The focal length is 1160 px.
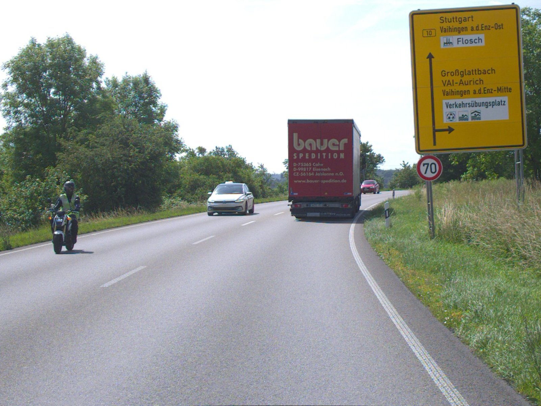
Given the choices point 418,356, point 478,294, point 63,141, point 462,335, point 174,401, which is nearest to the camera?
point 174,401

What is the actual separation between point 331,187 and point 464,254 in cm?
2312

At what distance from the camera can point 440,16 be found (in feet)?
86.5

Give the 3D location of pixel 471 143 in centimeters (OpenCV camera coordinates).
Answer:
(458, -135, 2630)

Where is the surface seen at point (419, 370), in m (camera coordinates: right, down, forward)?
(1.23, 1.37, 9.54)

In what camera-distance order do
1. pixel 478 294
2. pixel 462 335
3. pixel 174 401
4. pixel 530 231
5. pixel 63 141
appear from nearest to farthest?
pixel 174 401
pixel 462 335
pixel 478 294
pixel 530 231
pixel 63 141

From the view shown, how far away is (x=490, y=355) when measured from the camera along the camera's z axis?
33.3 feet

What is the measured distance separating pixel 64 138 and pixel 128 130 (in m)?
7.72

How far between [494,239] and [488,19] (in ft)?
18.9

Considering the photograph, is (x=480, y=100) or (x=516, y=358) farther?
(x=480, y=100)

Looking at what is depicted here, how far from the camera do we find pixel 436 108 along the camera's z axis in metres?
26.4

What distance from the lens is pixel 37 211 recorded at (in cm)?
4419

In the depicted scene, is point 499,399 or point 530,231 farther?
point 530,231

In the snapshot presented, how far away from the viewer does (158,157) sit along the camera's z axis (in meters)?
60.0

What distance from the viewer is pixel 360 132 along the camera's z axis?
43.7 m

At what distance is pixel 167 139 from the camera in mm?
59981

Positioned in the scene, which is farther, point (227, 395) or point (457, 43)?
point (457, 43)

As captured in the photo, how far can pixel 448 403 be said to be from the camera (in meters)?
8.03

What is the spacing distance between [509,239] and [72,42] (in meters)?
52.1

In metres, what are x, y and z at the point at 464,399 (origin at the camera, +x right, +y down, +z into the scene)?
(1.37, 1.38, 8.21)

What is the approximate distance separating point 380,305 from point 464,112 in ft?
41.8

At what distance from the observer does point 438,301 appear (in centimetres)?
1425

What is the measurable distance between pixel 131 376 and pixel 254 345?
79.1 inches
